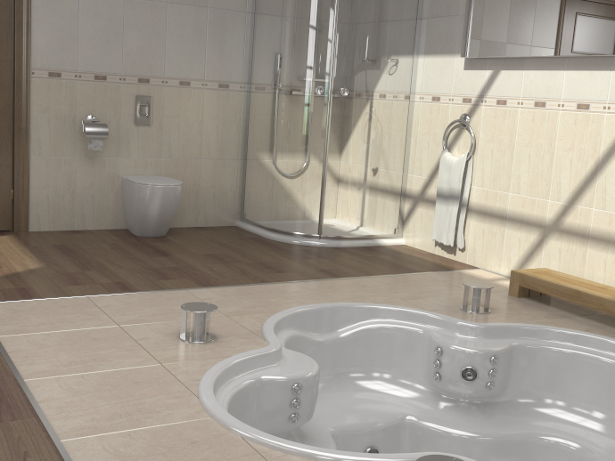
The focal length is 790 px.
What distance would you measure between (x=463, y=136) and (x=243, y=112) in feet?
5.44

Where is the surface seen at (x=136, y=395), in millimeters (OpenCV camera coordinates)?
(-557, 539, 2559)

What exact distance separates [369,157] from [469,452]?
2458 millimetres

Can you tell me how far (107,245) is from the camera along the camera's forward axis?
4.92 metres

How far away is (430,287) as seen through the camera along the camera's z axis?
441 centimetres

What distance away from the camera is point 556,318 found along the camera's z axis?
3.94m

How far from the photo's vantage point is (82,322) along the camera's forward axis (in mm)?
3291

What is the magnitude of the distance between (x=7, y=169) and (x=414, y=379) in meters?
2.97

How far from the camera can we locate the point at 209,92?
5.66 meters

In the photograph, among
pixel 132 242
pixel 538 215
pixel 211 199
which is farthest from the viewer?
pixel 211 199

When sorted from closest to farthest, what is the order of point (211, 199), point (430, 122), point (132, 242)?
point (132, 242) → point (430, 122) → point (211, 199)

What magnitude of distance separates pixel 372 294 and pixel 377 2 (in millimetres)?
2135

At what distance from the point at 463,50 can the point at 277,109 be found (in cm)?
130

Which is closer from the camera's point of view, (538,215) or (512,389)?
(512,389)

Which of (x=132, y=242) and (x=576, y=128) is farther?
(x=132, y=242)

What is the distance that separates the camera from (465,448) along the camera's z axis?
3.47m

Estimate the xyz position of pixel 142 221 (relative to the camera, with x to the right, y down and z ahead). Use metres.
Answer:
(-1.09, -0.06, 5.18)

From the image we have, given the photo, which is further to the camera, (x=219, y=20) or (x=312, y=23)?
(x=219, y=20)

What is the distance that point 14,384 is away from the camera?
2575mm

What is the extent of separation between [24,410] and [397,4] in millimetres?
3879

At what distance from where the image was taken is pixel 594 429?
11.6ft

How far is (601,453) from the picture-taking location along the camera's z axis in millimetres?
3352

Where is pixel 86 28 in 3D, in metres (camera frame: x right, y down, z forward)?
(-1.45, -1.33, 5.14)
